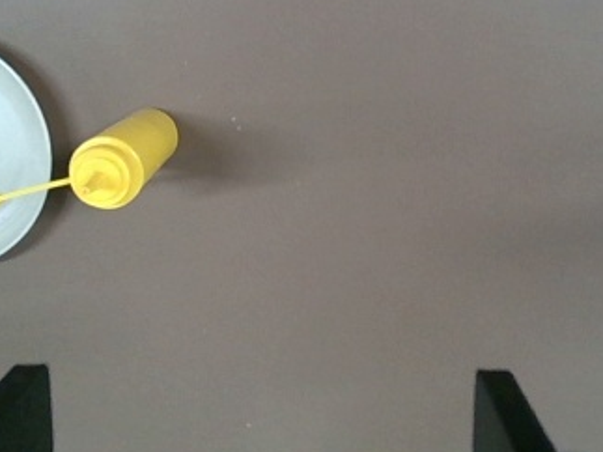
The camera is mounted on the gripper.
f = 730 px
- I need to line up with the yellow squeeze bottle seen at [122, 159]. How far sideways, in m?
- It comes to 0.109 m to the left.
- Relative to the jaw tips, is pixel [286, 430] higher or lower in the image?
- Pixel [286, 430] is lower in the image.
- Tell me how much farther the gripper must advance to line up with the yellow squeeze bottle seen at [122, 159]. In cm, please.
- Approximately 29.5 cm.
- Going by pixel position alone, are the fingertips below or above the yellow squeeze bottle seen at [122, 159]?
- The fingertips appear below the yellow squeeze bottle seen at [122, 159] in the image.
